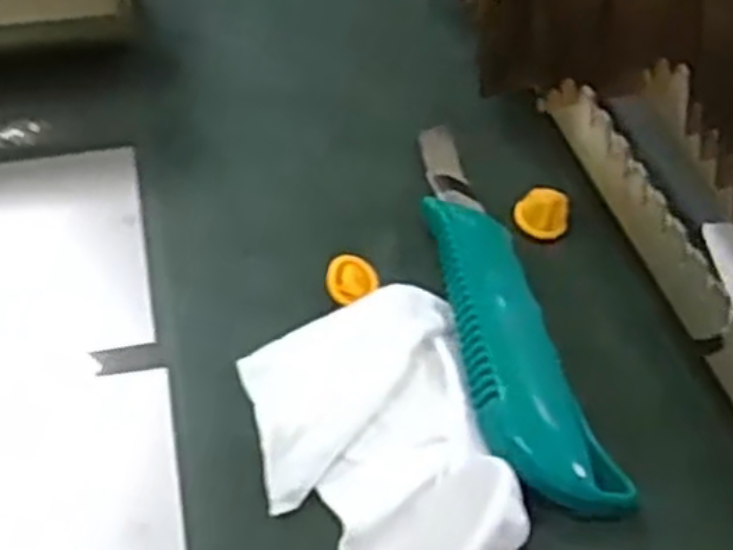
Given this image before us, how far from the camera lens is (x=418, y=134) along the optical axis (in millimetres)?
428

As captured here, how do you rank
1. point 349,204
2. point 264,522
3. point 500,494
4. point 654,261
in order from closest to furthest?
1. point 500,494
2. point 264,522
3. point 654,261
4. point 349,204

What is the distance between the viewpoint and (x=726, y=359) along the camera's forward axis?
1.086 feet

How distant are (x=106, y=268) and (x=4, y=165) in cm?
7.2

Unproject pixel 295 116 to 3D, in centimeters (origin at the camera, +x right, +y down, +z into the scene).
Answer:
(-3.1, -6.9, 43.2)

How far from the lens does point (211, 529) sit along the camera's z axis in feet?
1.043

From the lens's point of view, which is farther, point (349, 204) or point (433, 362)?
point (349, 204)

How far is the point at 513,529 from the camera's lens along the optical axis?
0.913 feet

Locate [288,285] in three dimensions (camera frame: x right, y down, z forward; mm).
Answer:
(-30, 4, 377)

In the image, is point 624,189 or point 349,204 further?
point 349,204

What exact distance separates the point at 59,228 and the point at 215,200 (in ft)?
0.208

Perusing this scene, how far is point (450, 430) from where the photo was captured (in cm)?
33.5

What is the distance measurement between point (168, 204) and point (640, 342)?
0.633 ft

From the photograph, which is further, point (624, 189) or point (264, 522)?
point (624, 189)

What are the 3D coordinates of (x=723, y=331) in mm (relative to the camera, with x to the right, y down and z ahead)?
(118, 19, 331)

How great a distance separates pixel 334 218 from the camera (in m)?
0.400

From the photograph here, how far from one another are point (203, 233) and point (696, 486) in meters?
0.204

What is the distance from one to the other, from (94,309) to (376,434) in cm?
11.8

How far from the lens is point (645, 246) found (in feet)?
1.188

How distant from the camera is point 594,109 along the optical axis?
38.0cm

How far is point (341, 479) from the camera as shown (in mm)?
330

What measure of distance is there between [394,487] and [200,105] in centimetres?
19.5

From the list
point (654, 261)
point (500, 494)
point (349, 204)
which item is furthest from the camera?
point (349, 204)
